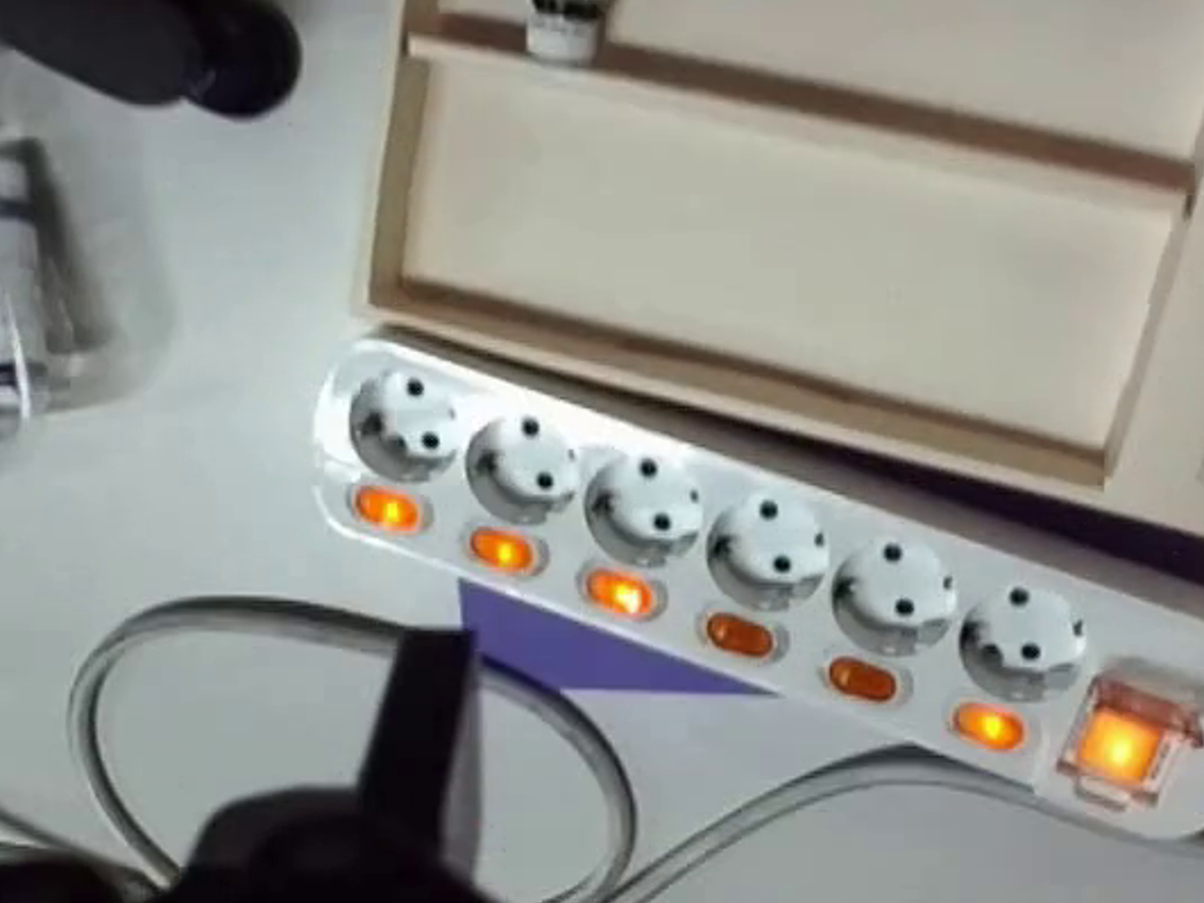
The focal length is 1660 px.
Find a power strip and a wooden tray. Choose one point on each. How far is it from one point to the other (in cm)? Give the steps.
Power strip: pixel (1023, 654), depth ≈ 53.3 cm
Wooden tray: pixel (901, 212), depth ≈ 52.4 cm
Gap across the image ≈ 14.6 cm
Depth gap = 53.3 − 52.4 = 0.9 cm
Distance = √(gap across the image² + depth gap²) = √(14.6² + 0.9²) = 14.6 cm
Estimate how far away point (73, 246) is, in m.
0.60
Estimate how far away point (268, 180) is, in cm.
57.4
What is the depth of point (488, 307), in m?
0.56
